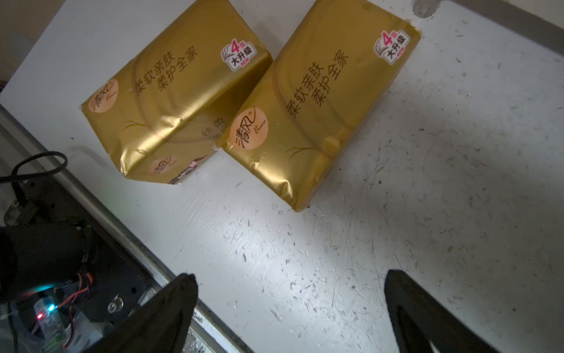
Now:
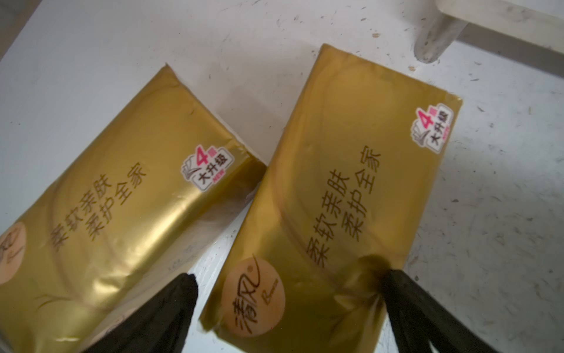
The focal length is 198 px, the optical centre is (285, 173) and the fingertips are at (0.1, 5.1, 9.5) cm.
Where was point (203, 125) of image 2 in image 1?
[238, 26]
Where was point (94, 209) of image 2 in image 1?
[162, 72]
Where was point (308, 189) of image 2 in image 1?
[295, 71]
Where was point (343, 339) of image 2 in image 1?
[299, 162]
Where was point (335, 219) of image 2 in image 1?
[308, 91]
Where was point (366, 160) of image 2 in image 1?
[337, 59]
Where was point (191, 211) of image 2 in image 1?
[225, 84]
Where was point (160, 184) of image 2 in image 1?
[206, 62]
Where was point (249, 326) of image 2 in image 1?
[243, 144]
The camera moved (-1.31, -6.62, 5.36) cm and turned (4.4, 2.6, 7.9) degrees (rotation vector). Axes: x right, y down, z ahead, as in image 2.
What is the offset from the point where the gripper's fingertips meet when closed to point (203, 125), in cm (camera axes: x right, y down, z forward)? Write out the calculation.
Match in image 1: (238, 26)
Lens distortion: small, but non-square pixels can throw off triangulation
Depth ≈ 11.2 cm
Right of the camera ≈ -4.7 cm
Down from the camera ≈ -2.5 cm
Offset = (right, down, depth) − fingertips = (-4.7, -2.5, 11.2) − (0.1, 5.1, 9.5) = (-4.8, -7.6, 1.7) cm
Between the fingers? no
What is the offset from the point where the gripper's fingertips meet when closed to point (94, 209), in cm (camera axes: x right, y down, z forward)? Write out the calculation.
Match in image 1: (162, 72)
Lens distortion: small, but non-square pixels can throw off triangulation
Depth ≈ 10.7 cm
Right of the camera ≈ -10.4 cm
Down from the camera ≈ 1.8 cm
Offset = (right, down, depth) − fingertips = (-10.4, 1.8, 10.7) − (0.1, 5.1, 9.5) = (-10.5, -3.3, 1.2) cm
Between the fingers? no
